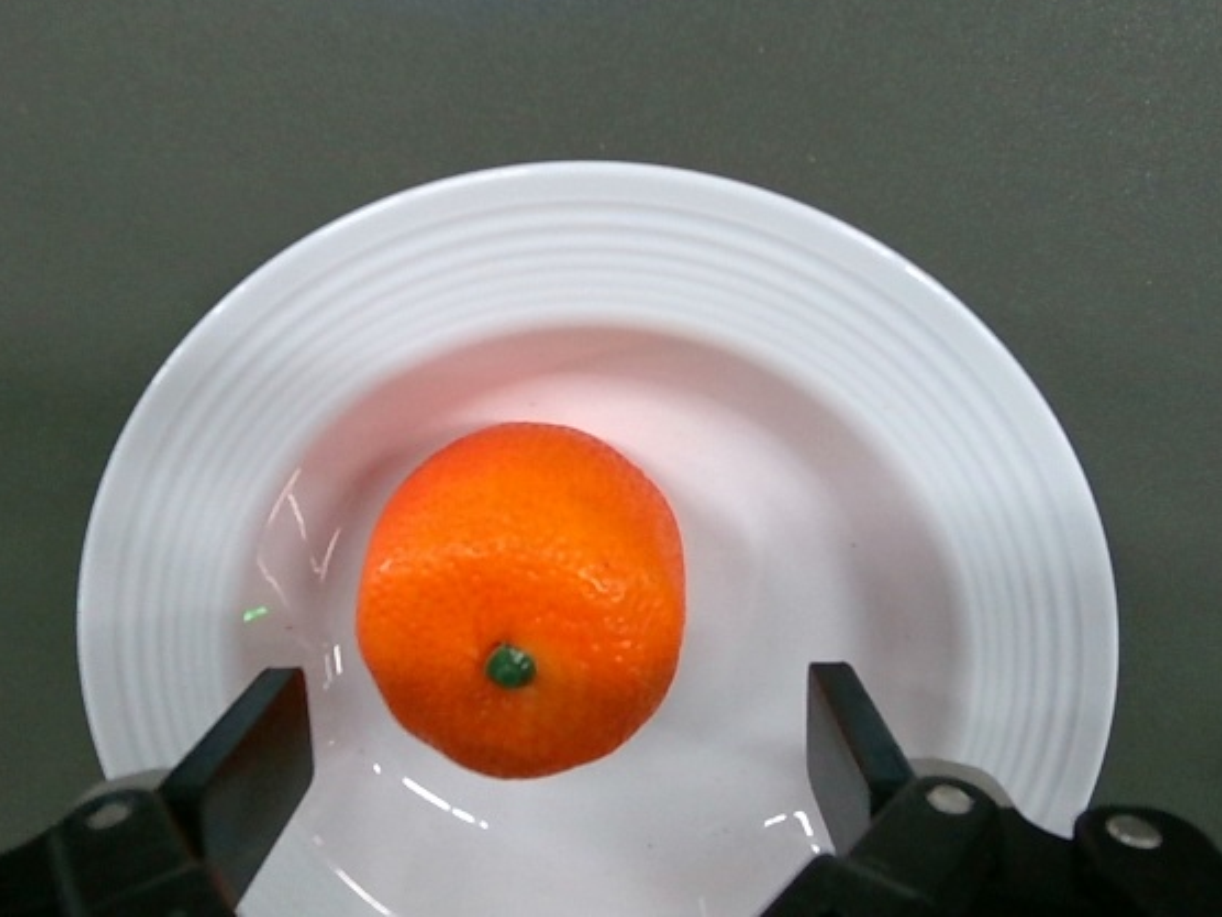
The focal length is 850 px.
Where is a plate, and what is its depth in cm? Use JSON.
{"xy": [612, 258], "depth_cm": 16.5}
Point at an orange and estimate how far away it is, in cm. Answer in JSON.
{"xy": [524, 599], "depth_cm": 14.2}
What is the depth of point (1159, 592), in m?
0.204
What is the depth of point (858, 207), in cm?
18.9
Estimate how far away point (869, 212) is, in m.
0.189
